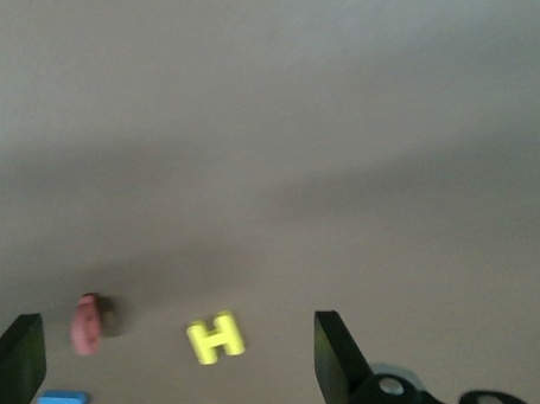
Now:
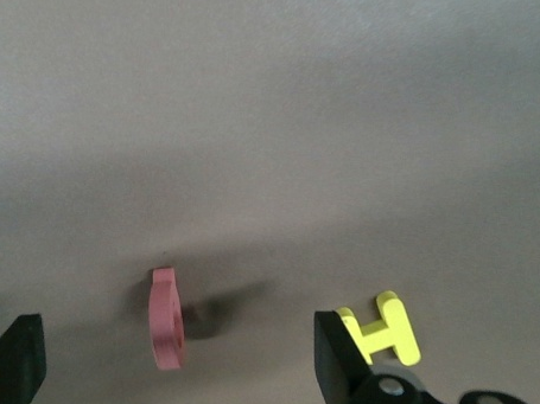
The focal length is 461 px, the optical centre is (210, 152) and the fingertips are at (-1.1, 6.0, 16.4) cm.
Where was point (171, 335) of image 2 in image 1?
[87, 336]
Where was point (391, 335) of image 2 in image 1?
[224, 337]
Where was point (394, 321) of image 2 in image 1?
[227, 328]
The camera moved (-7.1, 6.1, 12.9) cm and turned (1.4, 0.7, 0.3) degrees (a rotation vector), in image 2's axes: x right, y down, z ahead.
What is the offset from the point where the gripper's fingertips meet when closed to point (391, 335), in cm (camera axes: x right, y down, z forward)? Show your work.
In image 1: (224, 337)
Lens distortion: small
With the camera's turn undone = (224, 337) rotated by (-1.4, -0.7, -0.3) degrees = (219, 350)
Shift in x = 219 - 391 = -172 px
Pixels from centre = 219 - 210 = 9 px
Depth = (focal length * move right - pixels from centre * move ahead) / shift = (461 * (-7.1) - 9 * 12.9) / (-172) = (-3273.1 - 116.1) / (-172) = -3389.2 / (-172) = 19.7 cm
Right of the camera = (x - centre x) * depth / focal length = (391 - 210) * 19.7 / 461 = 7.7 cm
Down from the camera = (y - centre y) * depth / focal length = (335 - 152) * 19.7 / 461 = 7.8 cm
From the fingertips = (right, down, depth) - fingertips = (7.7, 7.8, 19.7) - (-1.1, 6.0, 16.4) = (8.8, 1.8, 3.3) cm
Is that point where the fingertips would close? no
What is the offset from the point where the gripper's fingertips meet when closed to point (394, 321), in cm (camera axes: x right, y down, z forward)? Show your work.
In image 1: (227, 328)
Lens distortion: small
With the camera's turn undone = (227, 328) rotated by (-1.4, -0.7, -0.3) degrees = (222, 341)
Shift in x = 222 - 394 = -172 px
Pixels from centre = 222 - 210 = 12 px
Depth = (focal length * move right - pixels from centre * move ahead) / shift = (461 * (-7.1) - 12 * 12.9) / (-172) = (-3273.1 - 154.8) / (-172) = -3427.9 / (-172) = 19.9 cm
Right of the camera = (x - centre x) * depth / focal length = (394 - 210) * 19.9 / 461 = 7.9 cm
Down from the camera = (y - centre y) * depth / focal length = (321 - 152) * 19.9 / 461 = 7.3 cm
From the fingertips = (right, down, depth) - fingertips = (7.9, 7.3, 19.9) - (-1.1, 6.0, 16.4) = (9.0, 1.3, 3.5) cm
Is that point where the fingertips would close? no
